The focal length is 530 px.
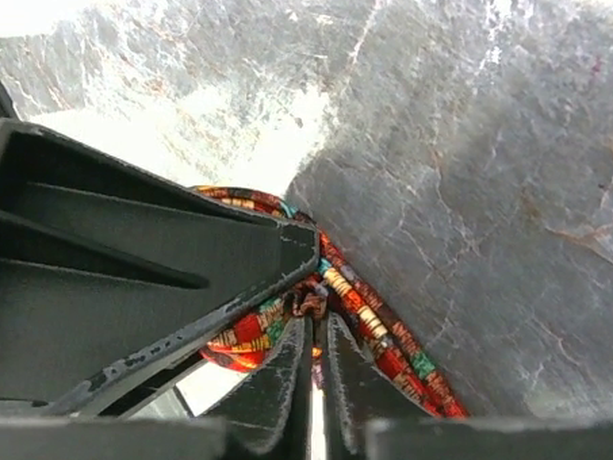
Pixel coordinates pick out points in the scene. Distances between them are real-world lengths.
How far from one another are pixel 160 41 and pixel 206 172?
48 millimetres

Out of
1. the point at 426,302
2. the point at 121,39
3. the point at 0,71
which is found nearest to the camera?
the point at 426,302

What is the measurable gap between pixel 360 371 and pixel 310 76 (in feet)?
0.251

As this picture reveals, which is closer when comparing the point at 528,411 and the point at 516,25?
the point at 516,25

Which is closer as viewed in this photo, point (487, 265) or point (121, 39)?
point (487, 265)

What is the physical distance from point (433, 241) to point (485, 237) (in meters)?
0.014

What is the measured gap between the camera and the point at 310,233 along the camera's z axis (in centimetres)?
14.9

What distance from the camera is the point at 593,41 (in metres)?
0.085

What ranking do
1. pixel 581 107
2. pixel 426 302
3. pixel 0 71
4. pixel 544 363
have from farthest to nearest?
pixel 0 71 → pixel 426 302 → pixel 544 363 → pixel 581 107

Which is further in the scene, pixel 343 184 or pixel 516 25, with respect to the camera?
pixel 343 184

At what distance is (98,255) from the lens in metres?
0.121

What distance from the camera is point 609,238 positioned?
9.2 centimetres

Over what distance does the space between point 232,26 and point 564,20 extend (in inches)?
3.81

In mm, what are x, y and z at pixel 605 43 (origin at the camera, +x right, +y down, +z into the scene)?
(48, -30, 84)

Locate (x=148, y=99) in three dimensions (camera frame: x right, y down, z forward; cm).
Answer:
(-6.1, -5.0, 20.8)

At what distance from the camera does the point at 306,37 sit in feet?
0.439

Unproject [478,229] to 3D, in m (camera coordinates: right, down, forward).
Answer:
(0.037, 0.000, 0.112)

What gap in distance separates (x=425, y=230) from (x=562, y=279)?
0.108ft

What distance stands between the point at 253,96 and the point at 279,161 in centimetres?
2.0

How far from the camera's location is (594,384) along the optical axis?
102 mm

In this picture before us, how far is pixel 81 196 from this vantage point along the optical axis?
131mm

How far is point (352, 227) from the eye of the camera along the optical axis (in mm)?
143

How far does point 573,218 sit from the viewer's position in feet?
0.314
